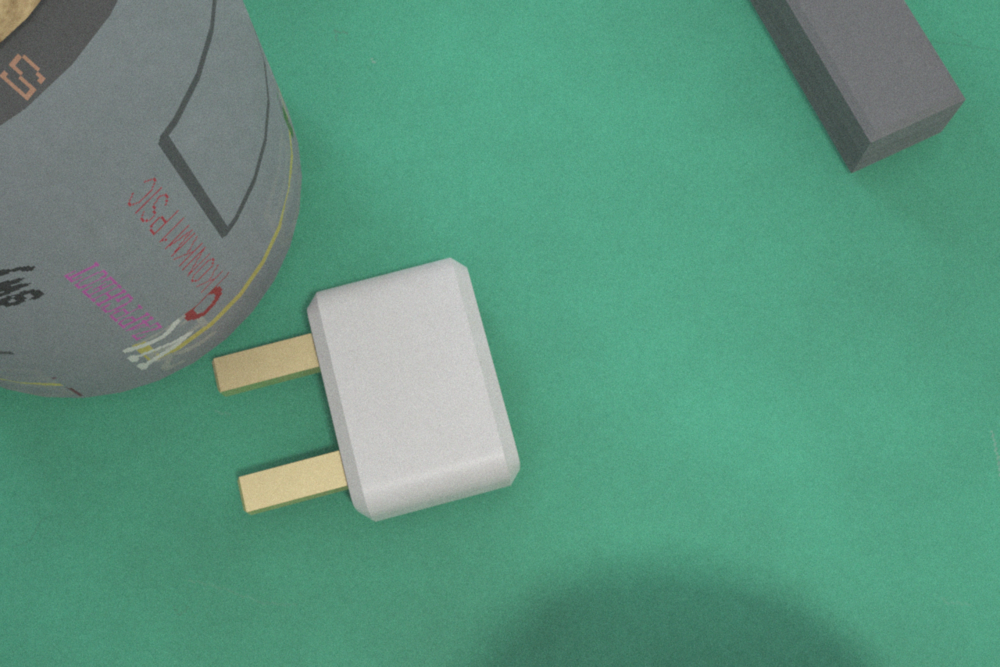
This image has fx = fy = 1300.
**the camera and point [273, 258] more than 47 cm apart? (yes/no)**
no

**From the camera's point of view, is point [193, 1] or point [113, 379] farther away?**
Point [113, 379] is deeper.

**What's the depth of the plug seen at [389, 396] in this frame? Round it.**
It's 22 cm away.

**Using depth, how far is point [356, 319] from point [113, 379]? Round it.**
4 cm

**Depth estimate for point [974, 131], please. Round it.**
Somewhere near 25 cm.

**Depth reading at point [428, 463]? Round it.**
Close to 22 cm.

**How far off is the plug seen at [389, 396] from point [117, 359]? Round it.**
Just about 5 cm.

